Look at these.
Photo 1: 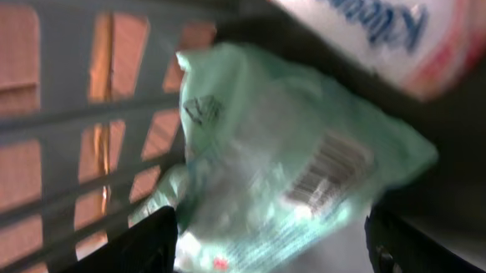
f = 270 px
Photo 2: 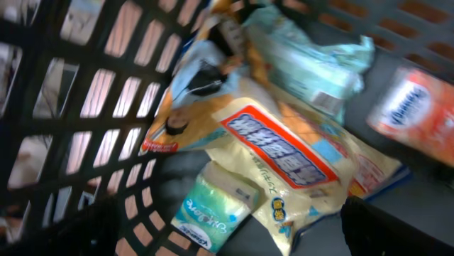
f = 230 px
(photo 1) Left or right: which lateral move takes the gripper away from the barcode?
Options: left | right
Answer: left
